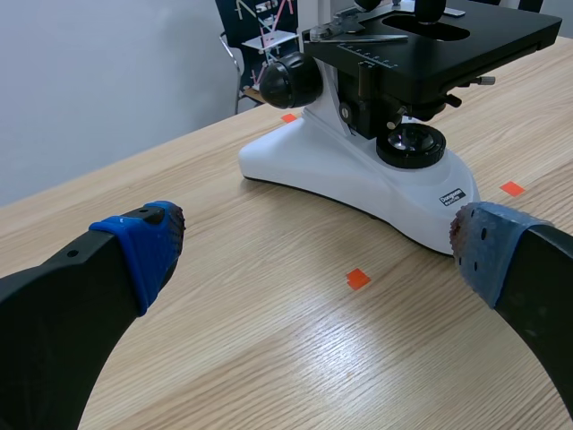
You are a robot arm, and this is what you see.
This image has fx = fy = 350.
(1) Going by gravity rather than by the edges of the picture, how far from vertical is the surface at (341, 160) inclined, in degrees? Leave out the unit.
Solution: 64
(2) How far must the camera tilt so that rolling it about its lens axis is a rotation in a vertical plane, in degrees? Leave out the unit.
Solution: 43
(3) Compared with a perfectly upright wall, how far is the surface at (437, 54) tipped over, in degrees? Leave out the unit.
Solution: 88
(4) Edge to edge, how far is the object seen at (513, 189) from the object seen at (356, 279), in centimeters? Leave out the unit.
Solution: 19.5
